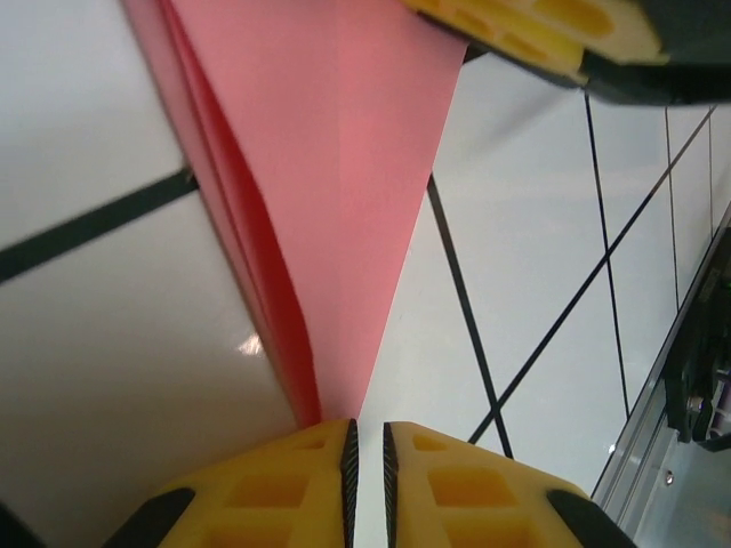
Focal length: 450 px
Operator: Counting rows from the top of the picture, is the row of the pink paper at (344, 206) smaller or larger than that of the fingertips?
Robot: smaller
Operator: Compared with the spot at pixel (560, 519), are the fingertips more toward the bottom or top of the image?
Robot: top
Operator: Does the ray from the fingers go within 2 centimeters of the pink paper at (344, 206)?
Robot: no
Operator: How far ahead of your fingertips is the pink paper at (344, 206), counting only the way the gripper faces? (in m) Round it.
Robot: about 0.02 meters
